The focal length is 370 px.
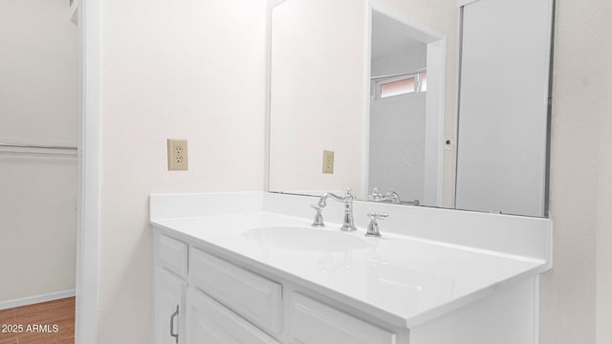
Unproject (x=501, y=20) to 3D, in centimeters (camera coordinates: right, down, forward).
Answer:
(50, -39, 94)

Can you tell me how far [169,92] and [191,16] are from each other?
13.4 inches

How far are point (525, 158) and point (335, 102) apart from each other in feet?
2.48

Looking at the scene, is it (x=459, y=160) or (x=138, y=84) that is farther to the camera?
(x=138, y=84)

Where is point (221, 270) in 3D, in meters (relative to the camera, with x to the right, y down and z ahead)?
(-0.23, 0.27, 0.98)

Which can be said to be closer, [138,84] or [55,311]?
[138,84]

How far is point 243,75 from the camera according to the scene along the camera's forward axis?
1.70 m

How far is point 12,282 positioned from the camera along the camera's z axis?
2.48m

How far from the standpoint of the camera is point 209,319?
104cm

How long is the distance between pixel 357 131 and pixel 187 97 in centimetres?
72

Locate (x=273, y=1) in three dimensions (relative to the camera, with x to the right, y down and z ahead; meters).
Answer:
(-0.15, -0.81, 1.74)

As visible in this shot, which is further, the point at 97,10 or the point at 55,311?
the point at 55,311

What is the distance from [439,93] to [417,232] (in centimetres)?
42

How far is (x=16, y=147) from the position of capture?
2459 mm

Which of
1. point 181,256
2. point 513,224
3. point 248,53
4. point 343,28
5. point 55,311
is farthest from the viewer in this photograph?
point 55,311

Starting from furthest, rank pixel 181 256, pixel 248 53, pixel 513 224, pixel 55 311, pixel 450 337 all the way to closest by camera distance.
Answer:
pixel 55 311 → pixel 248 53 → pixel 181 256 → pixel 513 224 → pixel 450 337

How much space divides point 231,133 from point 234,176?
7.7 inches

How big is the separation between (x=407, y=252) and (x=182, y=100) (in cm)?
108

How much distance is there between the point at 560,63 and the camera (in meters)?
0.83

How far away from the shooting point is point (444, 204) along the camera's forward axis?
1.05 meters

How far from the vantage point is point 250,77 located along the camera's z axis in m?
1.72

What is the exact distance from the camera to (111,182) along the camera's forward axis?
1.36 m

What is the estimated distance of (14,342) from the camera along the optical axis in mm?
2039
